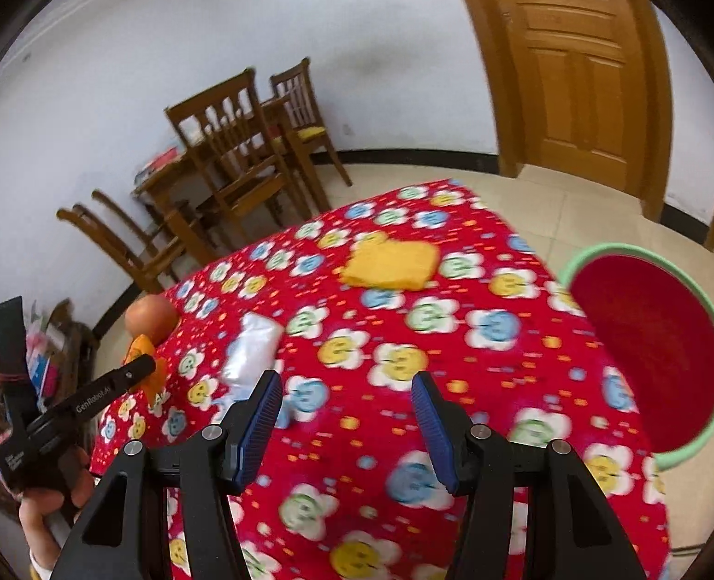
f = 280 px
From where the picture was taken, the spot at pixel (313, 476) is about 14.9 cm away.
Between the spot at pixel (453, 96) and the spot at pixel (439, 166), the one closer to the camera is the spot at pixel (453, 96).
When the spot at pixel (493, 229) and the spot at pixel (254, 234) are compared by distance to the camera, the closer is the spot at pixel (493, 229).
